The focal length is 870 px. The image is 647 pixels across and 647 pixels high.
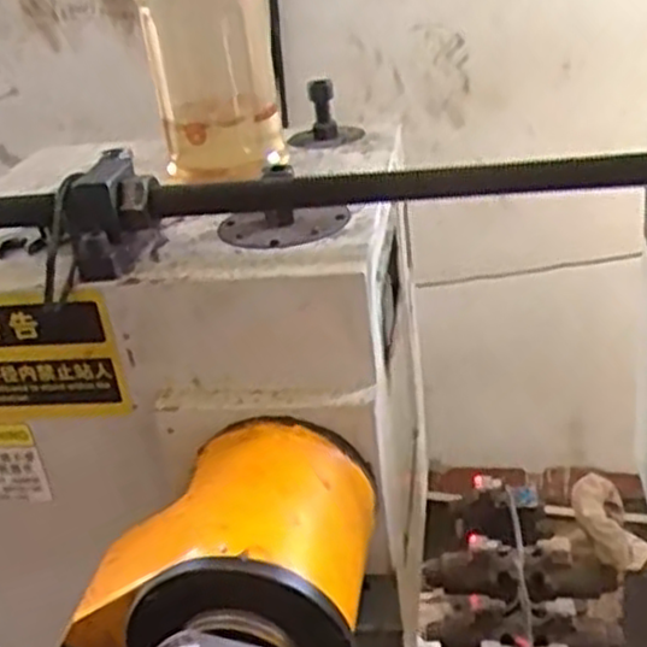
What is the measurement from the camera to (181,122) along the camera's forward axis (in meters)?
0.664

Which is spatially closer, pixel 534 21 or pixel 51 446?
pixel 51 446

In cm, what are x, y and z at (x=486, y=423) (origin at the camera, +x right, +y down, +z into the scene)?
(38.3, 23.5, 204.7)

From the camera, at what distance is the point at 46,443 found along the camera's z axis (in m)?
0.642

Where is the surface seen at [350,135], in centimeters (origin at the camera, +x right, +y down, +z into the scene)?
(2.5, -17.4, 79.5)

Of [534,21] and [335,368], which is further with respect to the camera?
[534,21]

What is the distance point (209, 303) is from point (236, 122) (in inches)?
6.22

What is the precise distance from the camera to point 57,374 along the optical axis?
60.6 cm

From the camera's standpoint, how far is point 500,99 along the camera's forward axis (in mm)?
1685

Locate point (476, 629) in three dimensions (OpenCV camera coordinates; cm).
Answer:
(22.6, 45.0, 129.4)

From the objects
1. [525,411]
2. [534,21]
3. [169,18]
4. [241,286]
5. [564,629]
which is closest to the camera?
[241,286]

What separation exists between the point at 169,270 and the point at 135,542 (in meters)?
0.173

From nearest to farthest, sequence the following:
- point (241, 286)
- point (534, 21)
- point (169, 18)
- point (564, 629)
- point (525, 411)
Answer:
point (241, 286) < point (169, 18) < point (564, 629) < point (534, 21) < point (525, 411)

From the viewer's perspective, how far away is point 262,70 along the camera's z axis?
0.695 meters

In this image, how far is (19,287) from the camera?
1.916ft

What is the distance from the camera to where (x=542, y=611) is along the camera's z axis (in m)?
1.284

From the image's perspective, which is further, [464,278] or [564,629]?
[464,278]

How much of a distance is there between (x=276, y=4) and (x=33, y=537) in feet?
4.025

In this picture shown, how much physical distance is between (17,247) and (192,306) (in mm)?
160

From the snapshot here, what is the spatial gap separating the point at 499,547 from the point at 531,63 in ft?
2.984

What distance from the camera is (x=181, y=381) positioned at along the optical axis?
59.7 cm

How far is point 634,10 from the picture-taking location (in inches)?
61.53

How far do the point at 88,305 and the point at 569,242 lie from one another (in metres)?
1.256
